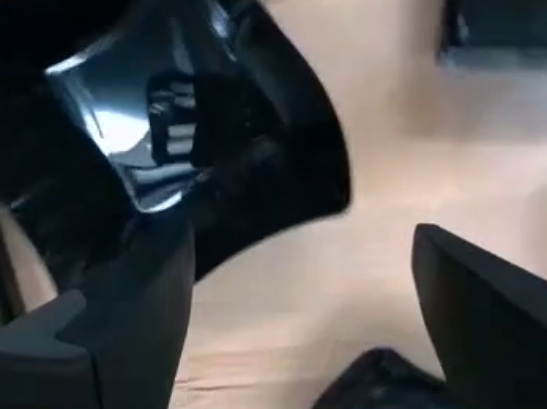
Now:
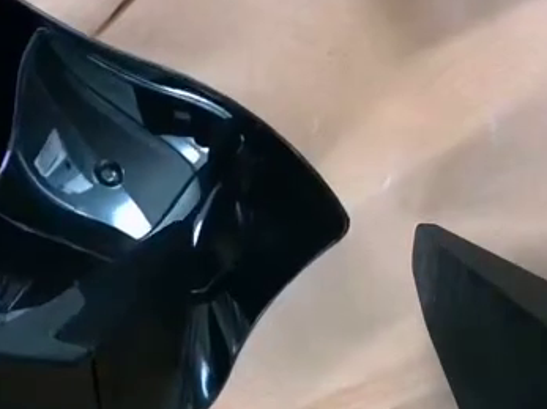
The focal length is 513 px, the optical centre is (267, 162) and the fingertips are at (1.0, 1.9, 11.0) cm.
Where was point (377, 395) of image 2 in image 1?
[252, 367]
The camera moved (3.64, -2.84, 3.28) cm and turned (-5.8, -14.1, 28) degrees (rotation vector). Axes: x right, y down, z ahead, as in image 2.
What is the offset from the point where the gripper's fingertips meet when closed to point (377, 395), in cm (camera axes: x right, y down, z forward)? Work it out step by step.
Same point in image 1: (252, 367)
Lens distortion: small
Without the rotation = (252, 367) rotated by (5.8, 14.1, -28) degrees = (462, 271)
Parallax in y = 271 − 395 = -124 px
Pixels from centre = 271 − 162 = 109 px
Depth = (focal length × move down − pixels from centre × move ahead) ÷ parallax = (513 × (-2.84) − 109 × 3.28) ÷ (-124) = (-1456.92 − 357.52) ÷ (-124) = -1814.44 ÷ (-124) = 14.6 cm
Right of the camera = (x − centre x) × depth ÷ focal length = (377 − 267) × 14.6 ÷ 513 = 3.1 cm
Down from the camera = (y − centre y) × depth ÷ focal length = (395 − 162) × 14.6 ÷ 513 = 6.6 cm
Offset = (right, down, depth) − fingertips = (3.1, 6.6, 14.6) − (1.0, 1.9, 11.0) = (2.1, 4.7, 3.6) cm
Between the fingers? no
